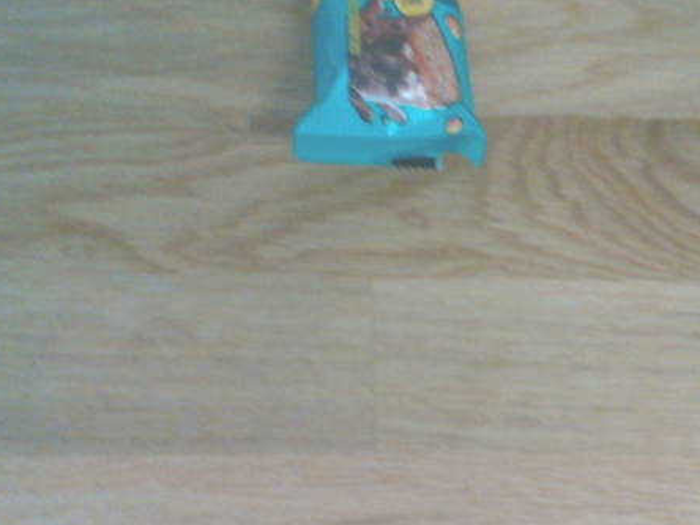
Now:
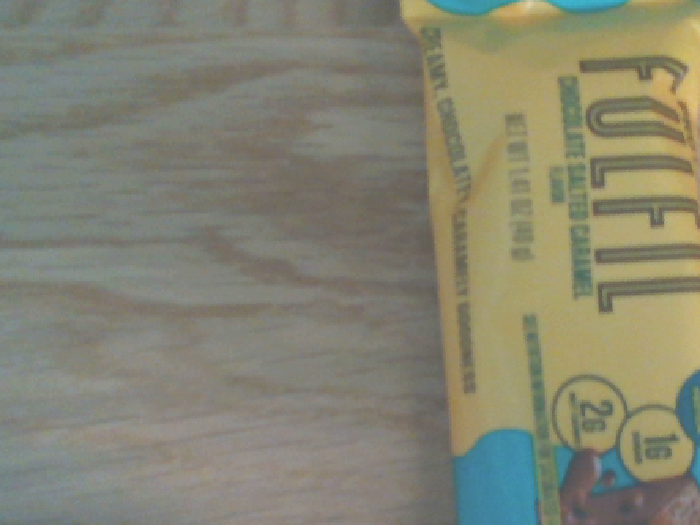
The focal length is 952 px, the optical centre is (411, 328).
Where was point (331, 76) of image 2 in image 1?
out of view
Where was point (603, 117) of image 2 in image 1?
out of view
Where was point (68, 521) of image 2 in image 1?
[103, 46]
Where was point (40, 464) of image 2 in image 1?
[89, 16]
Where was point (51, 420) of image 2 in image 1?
out of view
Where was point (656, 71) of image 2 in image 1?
out of view
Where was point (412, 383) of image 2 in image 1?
out of view
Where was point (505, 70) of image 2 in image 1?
out of view
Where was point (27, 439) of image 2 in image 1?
[83, 3]
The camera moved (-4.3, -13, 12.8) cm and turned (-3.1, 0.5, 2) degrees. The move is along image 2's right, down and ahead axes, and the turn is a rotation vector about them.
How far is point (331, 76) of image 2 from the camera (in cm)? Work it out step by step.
Same point in image 1: out of view, so can't triangulate
Depth ≈ 17.0 cm
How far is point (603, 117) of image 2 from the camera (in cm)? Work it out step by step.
Same point in image 1: out of view, so can't triangulate
Depth ≈ 15.3 cm
